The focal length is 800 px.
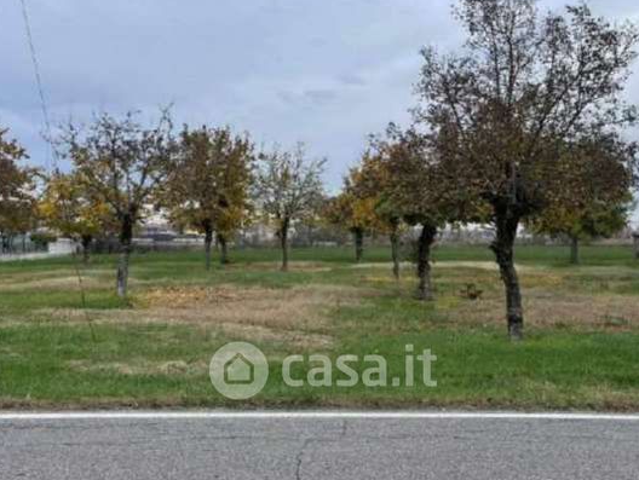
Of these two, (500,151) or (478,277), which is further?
(478,277)

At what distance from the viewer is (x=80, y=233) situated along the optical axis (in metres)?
52.3

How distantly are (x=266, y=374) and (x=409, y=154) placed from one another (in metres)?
5.70

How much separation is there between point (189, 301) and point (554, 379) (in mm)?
13959

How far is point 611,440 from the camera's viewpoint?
20.0 ft

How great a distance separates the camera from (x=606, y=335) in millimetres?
12880

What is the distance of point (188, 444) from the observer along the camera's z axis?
5945mm

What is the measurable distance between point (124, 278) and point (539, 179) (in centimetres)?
1316

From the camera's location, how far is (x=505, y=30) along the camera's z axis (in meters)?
12.8

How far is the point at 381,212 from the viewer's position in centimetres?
2484

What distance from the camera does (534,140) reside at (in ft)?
41.1

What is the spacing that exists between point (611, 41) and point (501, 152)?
249 cm

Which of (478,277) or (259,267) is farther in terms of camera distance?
(259,267)

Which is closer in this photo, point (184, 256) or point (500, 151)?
point (500, 151)

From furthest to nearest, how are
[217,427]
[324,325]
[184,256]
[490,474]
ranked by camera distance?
[184,256]
[324,325]
[217,427]
[490,474]

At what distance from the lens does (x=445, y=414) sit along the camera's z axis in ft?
22.9

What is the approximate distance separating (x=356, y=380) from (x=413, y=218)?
1466cm

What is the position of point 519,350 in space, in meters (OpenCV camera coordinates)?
(2.61, 1.44, 10.45)

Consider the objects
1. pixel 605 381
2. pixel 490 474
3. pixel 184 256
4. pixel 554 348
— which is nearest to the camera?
pixel 490 474

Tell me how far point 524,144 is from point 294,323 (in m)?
5.47

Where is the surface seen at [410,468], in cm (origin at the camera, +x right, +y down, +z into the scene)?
(61, 152, 535)

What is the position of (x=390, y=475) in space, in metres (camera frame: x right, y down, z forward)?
(0.46, 1.53, 5.20)

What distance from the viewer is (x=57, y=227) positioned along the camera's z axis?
51824 mm
